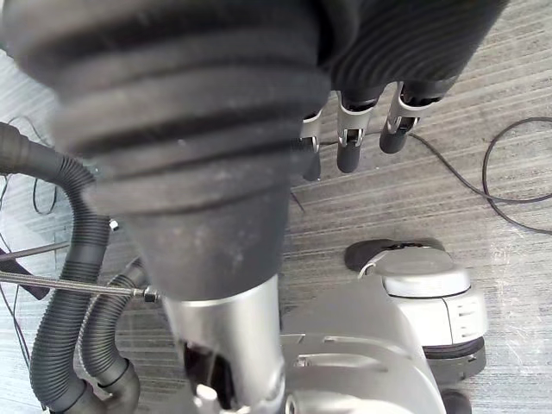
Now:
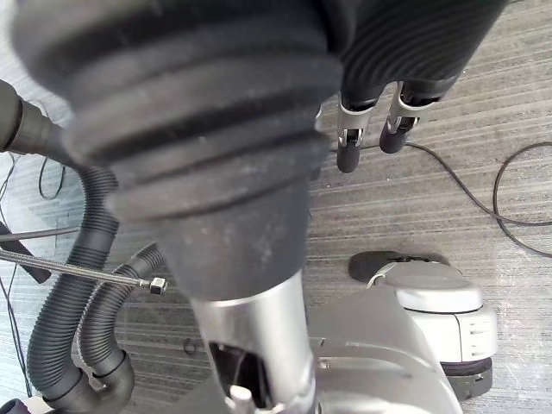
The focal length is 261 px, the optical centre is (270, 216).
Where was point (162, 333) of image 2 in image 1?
[167, 337]
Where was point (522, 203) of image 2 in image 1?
[511, 180]
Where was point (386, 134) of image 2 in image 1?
on the gripper
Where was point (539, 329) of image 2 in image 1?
[537, 305]
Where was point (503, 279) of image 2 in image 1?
[497, 258]
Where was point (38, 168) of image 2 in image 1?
[31, 184]
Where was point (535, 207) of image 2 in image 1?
[525, 184]
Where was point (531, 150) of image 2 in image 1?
[518, 127]
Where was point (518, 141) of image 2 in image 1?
[504, 118]
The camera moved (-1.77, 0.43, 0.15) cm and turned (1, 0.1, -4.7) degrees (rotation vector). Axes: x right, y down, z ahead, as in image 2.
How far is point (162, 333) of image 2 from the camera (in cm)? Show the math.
In image 1: (167, 337)
Lens distortion: small
With the camera's turn undone = (167, 337) rotated by (-1, -0.1, 4.7) degrees = (156, 334)
Shift in x = 156 - 162 = -6 px, too small to triangulate
Estimated depth ≈ 74.9 cm
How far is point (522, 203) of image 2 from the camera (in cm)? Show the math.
In image 1: (511, 180)
Lens distortion: small
With the camera's turn undone = (511, 180) rotated by (-1, -0.1, 4.7) degrees = (512, 204)
Shift in x = 512 - 522 = -10 px
Pixels from centre = 512 - 270 = 242 px
Depth = (focal length · move right - pixels from centre · move ahead) / shift = (261 · (-1.77) - 242 · 0.15) / (-10) = (-461.97 - 36.3) / (-10) = -498.27 / (-10) = 49.8 cm
